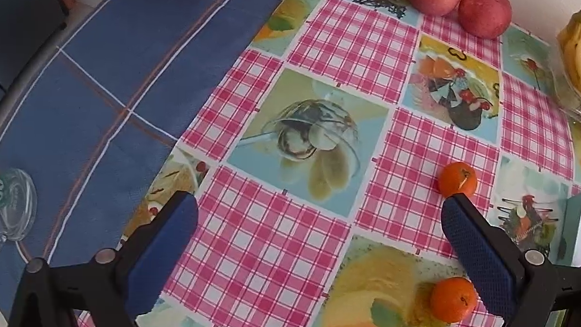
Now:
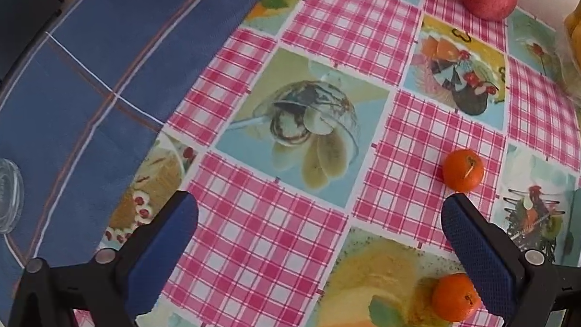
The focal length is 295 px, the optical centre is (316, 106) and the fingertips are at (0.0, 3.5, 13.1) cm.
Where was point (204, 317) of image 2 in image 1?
[216, 320]
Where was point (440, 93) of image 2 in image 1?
[437, 109]
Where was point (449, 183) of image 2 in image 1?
[445, 194]
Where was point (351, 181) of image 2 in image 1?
[353, 192]
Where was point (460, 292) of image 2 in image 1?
[456, 294]
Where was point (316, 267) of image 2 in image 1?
[321, 272]
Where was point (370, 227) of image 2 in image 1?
[371, 236]
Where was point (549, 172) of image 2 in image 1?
[542, 182]
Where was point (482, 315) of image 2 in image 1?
[479, 317]
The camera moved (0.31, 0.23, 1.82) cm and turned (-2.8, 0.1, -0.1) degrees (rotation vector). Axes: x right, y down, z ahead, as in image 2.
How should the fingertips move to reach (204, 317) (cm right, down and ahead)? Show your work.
Same point in image 1: (216, 320)
Lens distortion: significant, but it mostly cancels in the depth
Corrected for the turn = (216, 320) rotated by (2.8, -0.1, 0.1) degrees = (218, 299)
Disparity in y = 299 - 317 = -18 px
Pixels from centre = 299 - 106 = 193 px
Depth = (focal length * move down - pixels from centre * move ahead) / disparity = (295 * 0.23 - 193 * 1.82) / (-18) = (67.85 - 351.26) / (-18) = -283.41 / (-18) = 15.7 cm
Right of the camera: about -7.9 cm
Down from the camera: about 14.8 cm
From the fingertips = (right, down, depth) - fingertips = (-7.9, 14.8, 15.7) - (0.0, 3.5, 13.1) = (-7.9, 11.3, 2.6) cm
Between the fingers? no
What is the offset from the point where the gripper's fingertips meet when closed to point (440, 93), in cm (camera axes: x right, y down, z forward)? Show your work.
Same point in image 1: (437, 109)
Lens distortion: small
Corrected for the turn = (437, 109) rotated by (2.8, -0.1, 0.1) degrees = (436, 95)
Disparity in x = 436 - 440 = -4 px, too small to triangulate
Depth: about 25.8 cm
Right of the camera: about 11.5 cm
Down from the camera: about -1.3 cm
From the fingertips = (right, down, depth) - fingertips = (11.5, -1.3, 25.8) - (0.0, 3.5, 13.1) = (11.5, -4.8, 12.7) cm
Between the fingers? no
